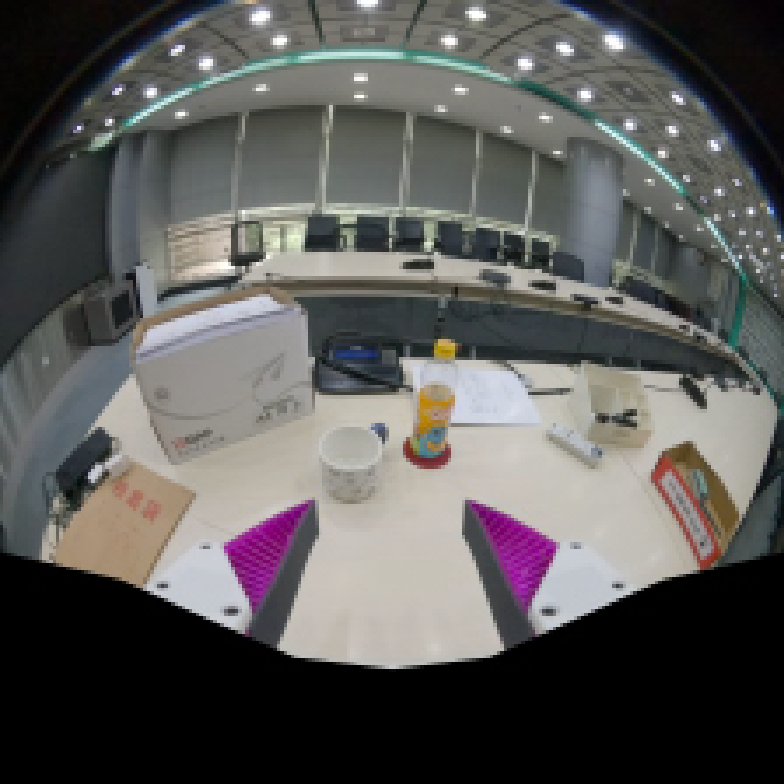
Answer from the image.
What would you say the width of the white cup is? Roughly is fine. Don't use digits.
eighty-three millimetres
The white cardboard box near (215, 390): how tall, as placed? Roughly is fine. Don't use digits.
two hundred sixteen millimetres
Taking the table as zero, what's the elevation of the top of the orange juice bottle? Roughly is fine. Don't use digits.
two hundred three millimetres
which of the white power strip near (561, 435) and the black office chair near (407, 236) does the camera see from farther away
the black office chair
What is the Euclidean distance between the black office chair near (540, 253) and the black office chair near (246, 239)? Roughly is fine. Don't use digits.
five thousand six hundred thirty-one millimetres
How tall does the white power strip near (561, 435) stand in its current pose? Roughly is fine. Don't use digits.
twenty-seven millimetres
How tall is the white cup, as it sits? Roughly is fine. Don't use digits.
eighty-one millimetres
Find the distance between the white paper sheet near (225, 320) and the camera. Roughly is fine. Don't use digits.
five hundred eight millimetres
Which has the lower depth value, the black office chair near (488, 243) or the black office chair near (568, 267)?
the black office chair near (568, 267)
